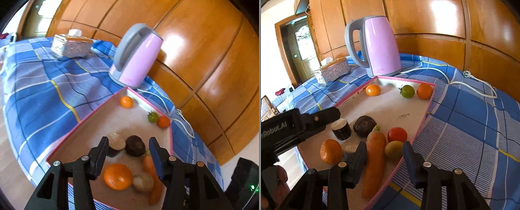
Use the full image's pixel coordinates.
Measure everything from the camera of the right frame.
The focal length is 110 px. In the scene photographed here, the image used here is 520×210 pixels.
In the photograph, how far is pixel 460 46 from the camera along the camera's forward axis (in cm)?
32.8

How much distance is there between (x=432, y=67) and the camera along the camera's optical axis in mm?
429

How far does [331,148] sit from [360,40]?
34.6 cm

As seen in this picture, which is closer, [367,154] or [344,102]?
[367,154]

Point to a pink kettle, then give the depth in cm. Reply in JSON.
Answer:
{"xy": [379, 47], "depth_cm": 32.7}

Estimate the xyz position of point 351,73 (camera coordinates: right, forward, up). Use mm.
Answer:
(-201, 526, 172)

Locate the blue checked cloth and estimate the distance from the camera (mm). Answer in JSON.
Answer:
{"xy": [474, 119], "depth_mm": 191}

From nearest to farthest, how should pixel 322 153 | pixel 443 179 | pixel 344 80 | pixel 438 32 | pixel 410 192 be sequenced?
pixel 443 179, pixel 410 192, pixel 322 153, pixel 438 32, pixel 344 80

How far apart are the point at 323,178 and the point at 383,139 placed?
10.2 cm

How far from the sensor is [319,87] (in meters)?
0.465

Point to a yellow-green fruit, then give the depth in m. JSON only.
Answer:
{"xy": [393, 150], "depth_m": 0.131}

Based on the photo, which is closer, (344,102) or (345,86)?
(344,102)

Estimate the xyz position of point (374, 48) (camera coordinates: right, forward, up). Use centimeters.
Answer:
(-5.1, 32.6, 19.4)

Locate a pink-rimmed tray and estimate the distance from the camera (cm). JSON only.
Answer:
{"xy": [420, 122], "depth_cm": 15.7}

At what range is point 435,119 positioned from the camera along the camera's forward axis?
0.669ft

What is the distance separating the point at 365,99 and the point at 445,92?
0.218 m

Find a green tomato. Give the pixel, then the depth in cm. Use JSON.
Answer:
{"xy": [408, 91], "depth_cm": 24.8}

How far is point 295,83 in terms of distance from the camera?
65.63 inches

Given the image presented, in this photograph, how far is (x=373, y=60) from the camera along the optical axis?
0.351 meters

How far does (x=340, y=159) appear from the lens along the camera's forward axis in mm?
134

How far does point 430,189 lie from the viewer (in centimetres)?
4.8

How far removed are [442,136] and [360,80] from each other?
35.2 centimetres

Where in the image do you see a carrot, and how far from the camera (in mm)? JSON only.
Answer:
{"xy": [375, 159], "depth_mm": 122}
